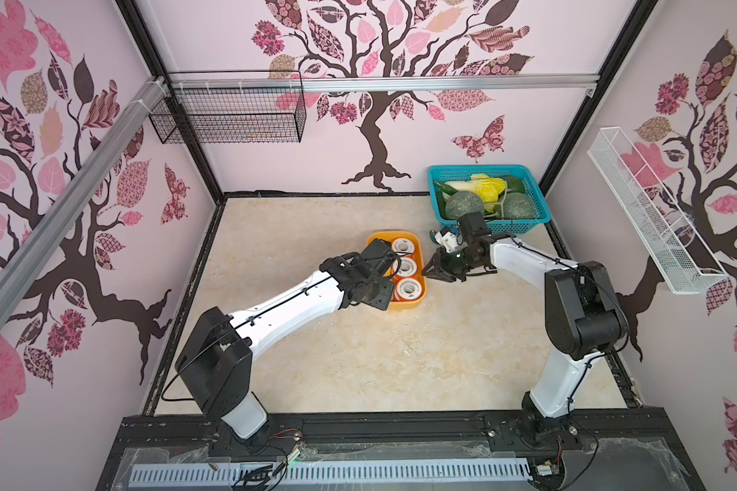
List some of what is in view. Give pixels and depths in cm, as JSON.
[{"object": "teal plastic basket", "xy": [438, 173], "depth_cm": 118.3}, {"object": "white slotted cable duct", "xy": [436, 471], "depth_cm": 71.6}, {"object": "black base rail", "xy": [598, 451], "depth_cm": 72.8}]
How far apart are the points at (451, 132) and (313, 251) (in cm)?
59.1
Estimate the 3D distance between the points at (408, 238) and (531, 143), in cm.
53.2
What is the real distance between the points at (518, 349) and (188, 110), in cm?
119.8
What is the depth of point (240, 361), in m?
0.424
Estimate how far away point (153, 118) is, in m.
0.834
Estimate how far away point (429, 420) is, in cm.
78.4
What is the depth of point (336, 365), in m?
0.856
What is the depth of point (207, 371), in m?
0.456
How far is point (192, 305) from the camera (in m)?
0.963
